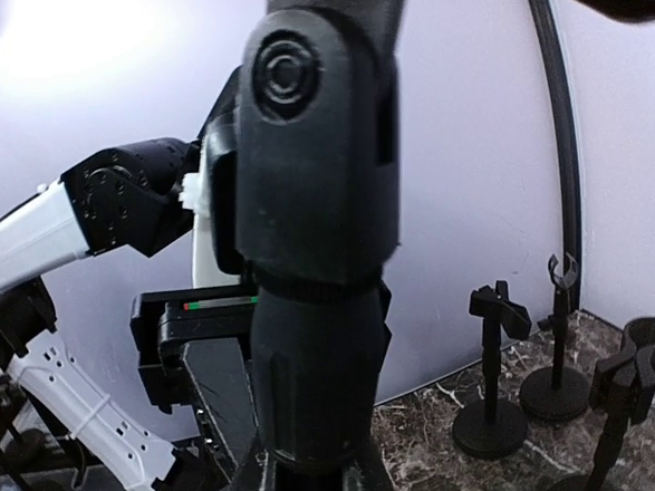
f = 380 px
[INFO] camera-nearest of point (497, 468) and point (175, 248): Point (497, 468).
[INFO] point (489, 479) camera depth: 15 in.
[INFO] point (111, 126) depth value: 18 in.
[INFO] distance point (111, 126) to point (425, 153): 18 in.
[INFO] depth reading for point (109, 306): 20 in.
[INFO] point (175, 248)–point (497, 468) distance: 21 in.
[INFO] viewer distance to point (74, 488): 18 in.
